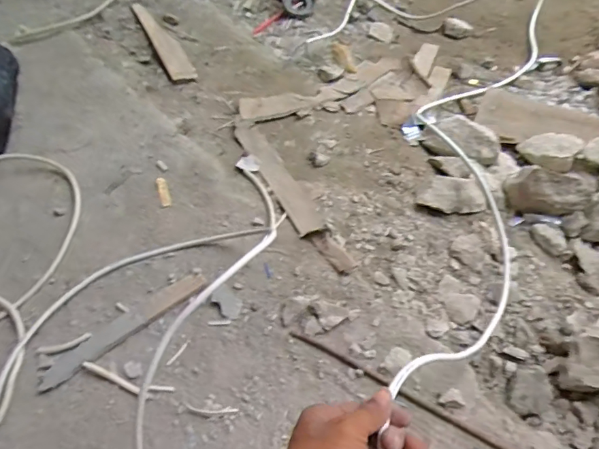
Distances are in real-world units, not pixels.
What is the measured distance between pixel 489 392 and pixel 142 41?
3.338ft

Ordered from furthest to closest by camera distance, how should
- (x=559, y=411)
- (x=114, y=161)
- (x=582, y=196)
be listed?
(x=114, y=161) → (x=582, y=196) → (x=559, y=411)

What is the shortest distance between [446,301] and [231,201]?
393 millimetres

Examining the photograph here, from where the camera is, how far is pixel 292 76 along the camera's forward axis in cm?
97.9

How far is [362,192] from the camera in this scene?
2.565 feet

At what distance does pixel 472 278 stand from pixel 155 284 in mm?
504

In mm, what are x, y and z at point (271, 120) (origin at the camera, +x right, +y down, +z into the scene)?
(-57, -211, 877)

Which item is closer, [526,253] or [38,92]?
[526,253]

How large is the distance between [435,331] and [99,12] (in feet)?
3.49

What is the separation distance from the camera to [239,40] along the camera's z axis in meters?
1.06

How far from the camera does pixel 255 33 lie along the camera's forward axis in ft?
3.65

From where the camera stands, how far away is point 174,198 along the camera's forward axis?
0.77 metres

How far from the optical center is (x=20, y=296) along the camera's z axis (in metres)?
0.68

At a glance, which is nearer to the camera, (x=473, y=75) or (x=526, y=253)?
(x=526, y=253)

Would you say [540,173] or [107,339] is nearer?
[107,339]

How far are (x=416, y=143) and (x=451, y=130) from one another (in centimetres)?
7.3

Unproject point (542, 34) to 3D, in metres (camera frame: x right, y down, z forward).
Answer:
(0.583, -0.457, 1.041)

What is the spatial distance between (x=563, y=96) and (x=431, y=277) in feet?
1.93

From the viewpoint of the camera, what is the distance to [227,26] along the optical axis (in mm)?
1096

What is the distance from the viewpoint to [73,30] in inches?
40.54

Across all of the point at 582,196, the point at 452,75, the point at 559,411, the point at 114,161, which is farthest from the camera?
the point at 452,75

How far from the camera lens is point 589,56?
3.318 ft

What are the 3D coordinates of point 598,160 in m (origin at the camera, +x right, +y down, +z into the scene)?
(0.542, -0.117, 0.786)
